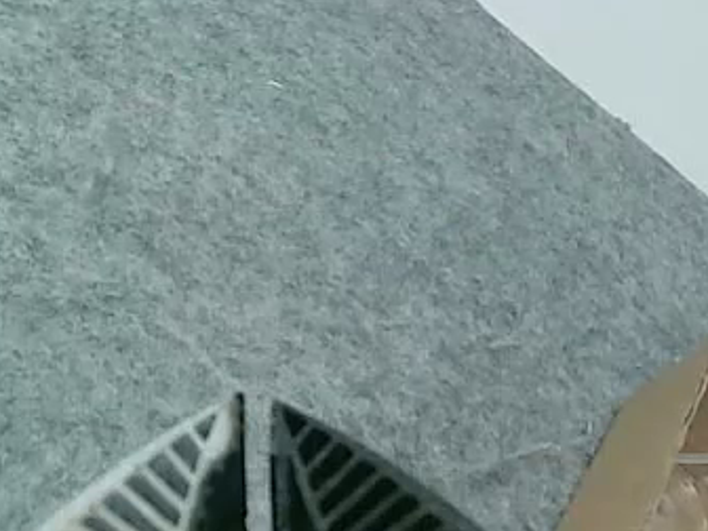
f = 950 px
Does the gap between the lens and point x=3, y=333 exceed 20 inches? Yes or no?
no
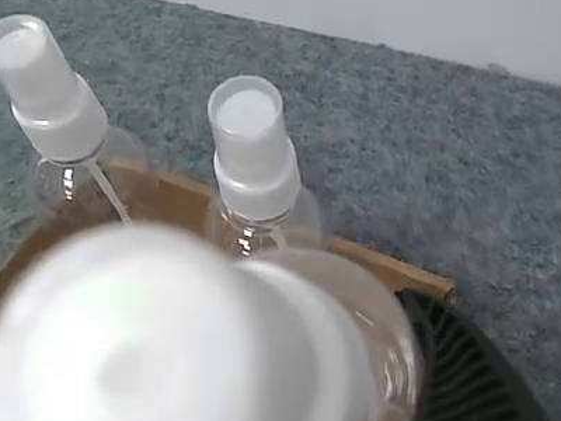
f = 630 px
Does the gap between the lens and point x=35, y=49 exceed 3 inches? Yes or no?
yes
